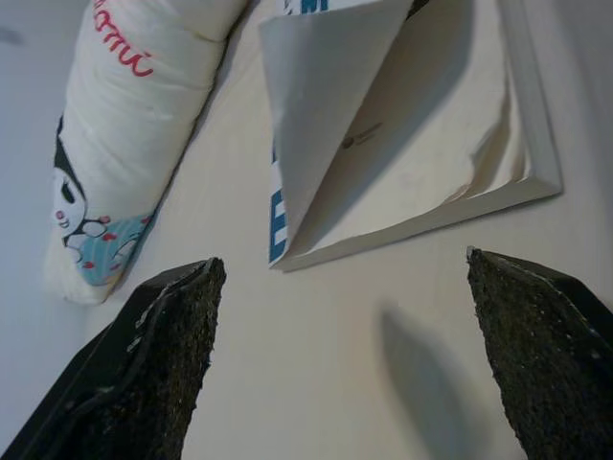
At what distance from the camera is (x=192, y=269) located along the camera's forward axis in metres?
0.091

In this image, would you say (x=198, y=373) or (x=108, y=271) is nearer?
(x=198, y=373)

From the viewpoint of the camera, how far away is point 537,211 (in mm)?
117

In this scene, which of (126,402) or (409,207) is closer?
(126,402)

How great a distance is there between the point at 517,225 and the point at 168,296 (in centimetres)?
10.3

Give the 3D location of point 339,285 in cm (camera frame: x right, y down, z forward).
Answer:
(1.4, 2.4, 17.4)

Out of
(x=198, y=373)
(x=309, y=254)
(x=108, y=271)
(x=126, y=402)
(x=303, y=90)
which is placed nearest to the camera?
(x=126, y=402)

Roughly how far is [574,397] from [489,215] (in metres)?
0.072

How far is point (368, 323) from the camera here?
15.7 centimetres

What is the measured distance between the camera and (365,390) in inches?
5.89

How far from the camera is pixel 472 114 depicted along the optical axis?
13.5 cm

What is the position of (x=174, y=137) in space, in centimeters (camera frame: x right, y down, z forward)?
(-15.2, -10.6, 44.7)

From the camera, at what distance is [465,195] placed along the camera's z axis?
126 mm

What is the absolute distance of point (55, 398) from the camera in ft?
0.187

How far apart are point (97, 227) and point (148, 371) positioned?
531 millimetres

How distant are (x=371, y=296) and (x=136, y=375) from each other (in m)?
0.111

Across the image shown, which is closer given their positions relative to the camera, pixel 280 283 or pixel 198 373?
pixel 198 373

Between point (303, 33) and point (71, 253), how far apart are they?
1.830 ft

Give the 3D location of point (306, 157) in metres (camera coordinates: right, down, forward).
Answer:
(0.000, -0.028, 0.149)

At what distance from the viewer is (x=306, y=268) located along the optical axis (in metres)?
0.196

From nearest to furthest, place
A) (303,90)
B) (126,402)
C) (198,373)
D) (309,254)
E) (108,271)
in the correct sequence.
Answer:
(126,402)
(198,373)
(303,90)
(309,254)
(108,271)

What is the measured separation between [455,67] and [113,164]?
434 millimetres

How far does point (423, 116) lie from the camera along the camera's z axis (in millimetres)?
150
